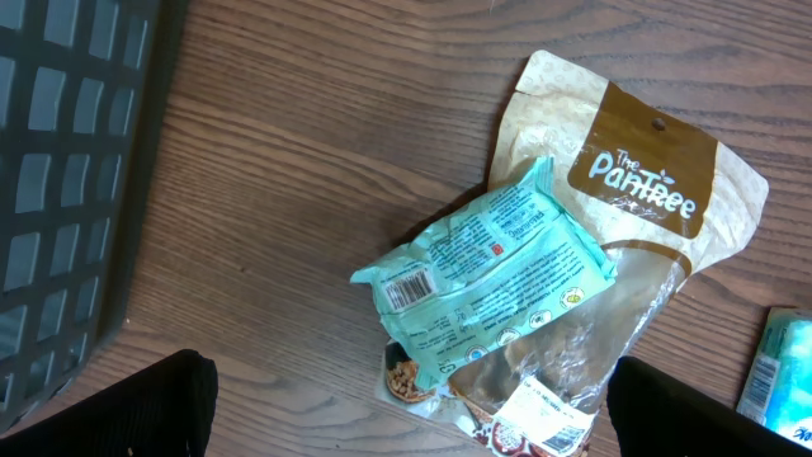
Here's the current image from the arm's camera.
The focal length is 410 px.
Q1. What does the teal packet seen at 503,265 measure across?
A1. 7.2 cm

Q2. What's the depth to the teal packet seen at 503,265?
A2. 21.5 cm

